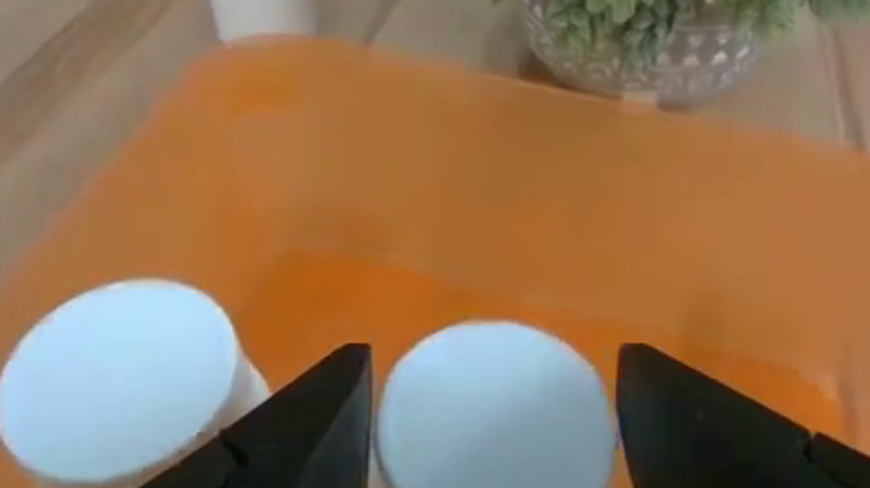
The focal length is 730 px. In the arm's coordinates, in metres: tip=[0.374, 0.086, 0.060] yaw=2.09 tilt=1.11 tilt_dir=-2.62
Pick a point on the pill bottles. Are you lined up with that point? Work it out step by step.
Pill bottles: at (487, 446)
Where the gripper would land if lowered vertically: (511, 386)
Gap right in the picture: about -0.004 m
Gap up in the picture: about -0.014 m
Picture right, in the arm's axes = (cos(yaw), sin(yaw)) = (cos(2.09), sin(2.09)) = (-0.496, 0.868)
Picture up, in the arm's axes = (-sin(yaw), cos(yaw)) = (-0.868, -0.496)
Move = gap right * picture right + gap up * picture up = -0.004 * (-0.496, 0.868) + (-0.014) * (-0.868, -0.496) = (0.014, 0.003) m
Target = tip + move = (0.374, 0.086) + (0.014, 0.003) = (0.388, 0.089) m
Distance to move = sqrt(0.014^2 + 0.003^2) = 0.014 m
Lined up (within 0.02 m)? 0.014 < 0.02, so yes
